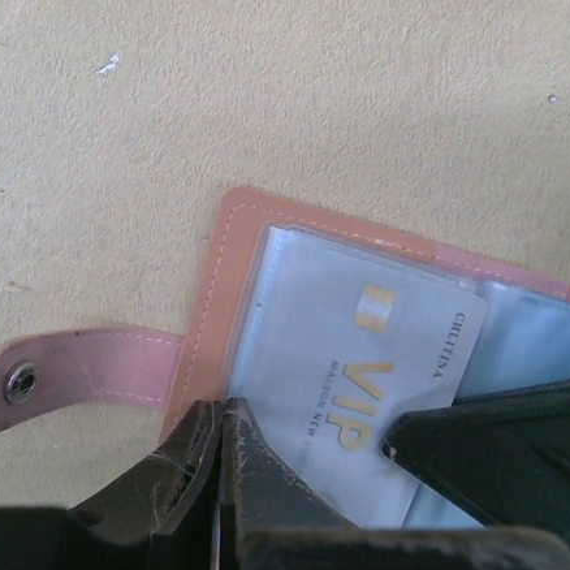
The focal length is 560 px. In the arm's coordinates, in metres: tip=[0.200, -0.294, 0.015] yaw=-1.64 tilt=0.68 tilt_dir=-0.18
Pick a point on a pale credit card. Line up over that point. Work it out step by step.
Pale credit card: at (355, 378)
Spot straight below the gripper: (221, 403)
Error right in the image ≈ 0.035 m
Error up in the image ≈ 0.009 m
Image right, in the arm's axes = (cos(yaw), sin(yaw)) = (cos(-1.64), sin(-1.64)) = (-0.069, -0.998)
Image up, in the arm's axes = (-sin(yaw), cos(yaw)) = (0.998, -0.069)
Move = error right × image right + error up × image up = 0.035 × (-0.069, -0.998) + 0.009 × (0.998, -0.069) = (0.007, -0.036) m
Target = tip + move = (0.200, -0.294) + (0.007, -0.036) = (0.207, -0.330) m
Distance to move = √(0.007² + (-0.036)²) = 0.037 m
Lined up before moving (within 0.02 m)? 0.037 ≥ 0.02, so no
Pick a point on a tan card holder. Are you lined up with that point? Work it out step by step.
Tan card holder: at (210, 280)
Spot straight below the gripper: (221, 403)
Error right in the image ≈ -0.003 m
Error up in the image ≈ 0.035 m
Image right, in the arm's axes = (cos(yaw), sin(yaw)) = (cos(-1.64), sin(-1.64)) = (-0.069, -0.998)
Image up, in the arm's axes = (-sin(yaw), cos(yaw)) = (0.998, -0.069)
Move = error right × image right + error up × image up = -0.003 × (-0.069, -0.998) + 0.035 × (0.998, -0.069) = (0.035, 0.001) m
Target = tip + move = (0.200, -0.294) + (0.035, 0.001) = (0.235, -0.293) m
Distance to move = √(0.035² + 0.001²) = 0.035 m
Lined up (within 0.02 m)? 0.035 ≥ 0.02, so no
